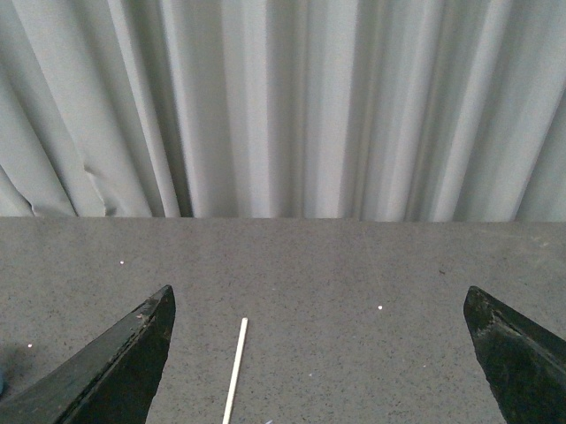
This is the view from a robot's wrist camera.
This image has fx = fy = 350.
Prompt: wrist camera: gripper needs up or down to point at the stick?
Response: Down.

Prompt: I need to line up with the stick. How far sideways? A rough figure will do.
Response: 60 mm left.

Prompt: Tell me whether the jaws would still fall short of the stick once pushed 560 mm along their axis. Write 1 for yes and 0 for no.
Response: 0

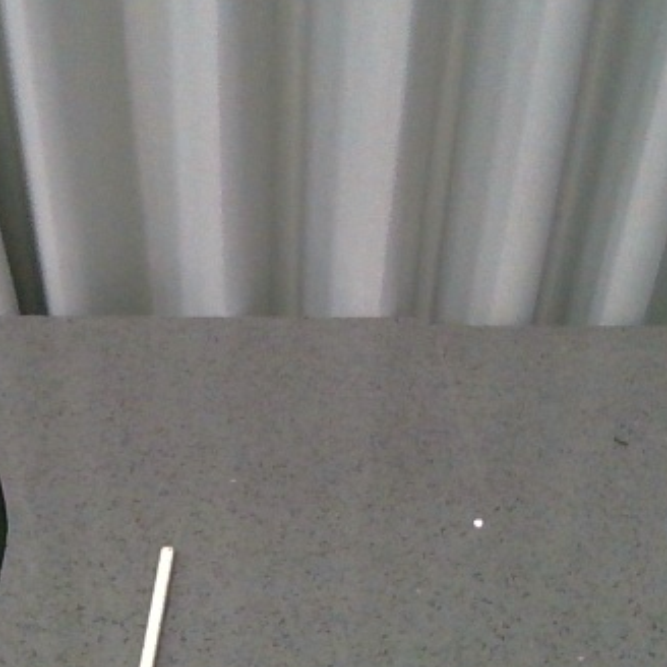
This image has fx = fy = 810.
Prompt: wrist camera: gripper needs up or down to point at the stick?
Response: Down.

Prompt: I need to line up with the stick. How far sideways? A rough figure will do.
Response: 60 mm left.

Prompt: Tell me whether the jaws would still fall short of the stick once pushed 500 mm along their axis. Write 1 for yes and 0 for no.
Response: 0

